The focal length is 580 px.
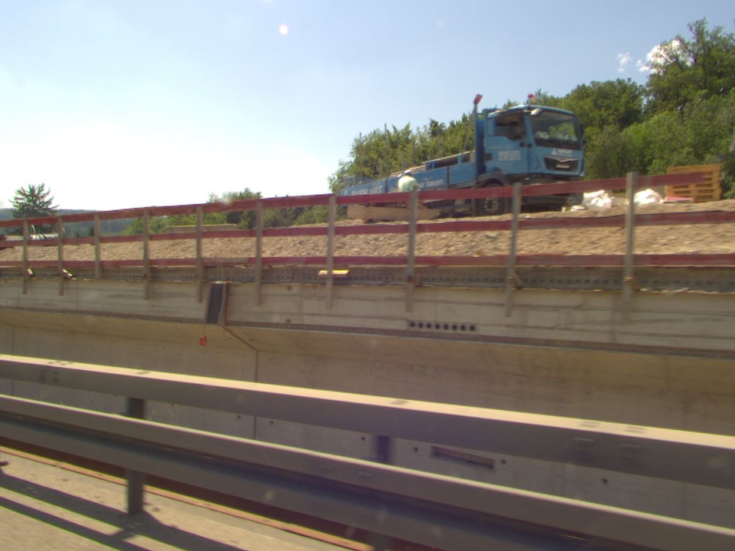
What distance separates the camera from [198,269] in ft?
39.2

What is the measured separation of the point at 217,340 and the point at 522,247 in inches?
270

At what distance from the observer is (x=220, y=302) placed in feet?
37.9

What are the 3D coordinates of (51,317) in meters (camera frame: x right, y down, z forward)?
(-8.58, 1.08, 15.47)

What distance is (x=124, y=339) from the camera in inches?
598

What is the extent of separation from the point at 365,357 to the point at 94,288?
730 cm

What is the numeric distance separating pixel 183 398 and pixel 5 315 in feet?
22.9

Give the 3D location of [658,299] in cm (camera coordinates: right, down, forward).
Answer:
(394, 32, 794)

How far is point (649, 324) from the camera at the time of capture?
7.95 metres

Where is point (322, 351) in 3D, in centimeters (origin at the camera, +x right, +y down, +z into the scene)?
(-90, 145, 1150)

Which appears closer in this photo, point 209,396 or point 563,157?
point 209,396

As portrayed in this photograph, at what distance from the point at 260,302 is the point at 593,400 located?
6159mm

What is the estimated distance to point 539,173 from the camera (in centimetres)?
1461

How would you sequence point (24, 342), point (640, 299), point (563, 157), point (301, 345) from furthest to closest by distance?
point (24, 342)
point (563, 157)
point (301, 345)
point (640, 299)

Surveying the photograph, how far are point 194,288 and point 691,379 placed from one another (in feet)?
30.4

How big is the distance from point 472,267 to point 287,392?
5357 millimetres

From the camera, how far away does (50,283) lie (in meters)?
14.9

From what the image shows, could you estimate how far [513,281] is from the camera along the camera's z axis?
8653mm

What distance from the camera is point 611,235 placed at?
9.51 metres

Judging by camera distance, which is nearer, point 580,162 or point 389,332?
point 389,332

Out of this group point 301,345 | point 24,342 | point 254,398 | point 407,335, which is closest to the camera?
point 407,335

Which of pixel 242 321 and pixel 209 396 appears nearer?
pixel 242 321

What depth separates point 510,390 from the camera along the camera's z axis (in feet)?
32.9
